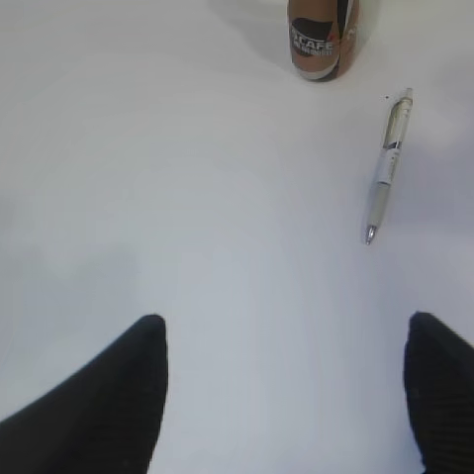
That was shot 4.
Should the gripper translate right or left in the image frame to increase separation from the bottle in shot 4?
left

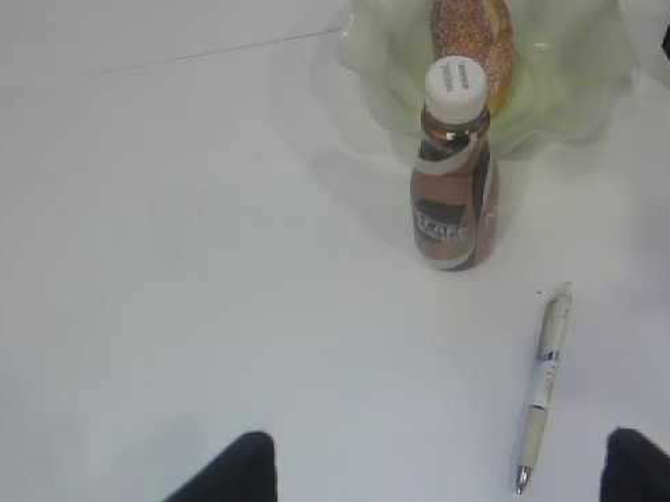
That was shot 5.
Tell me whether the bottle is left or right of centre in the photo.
right

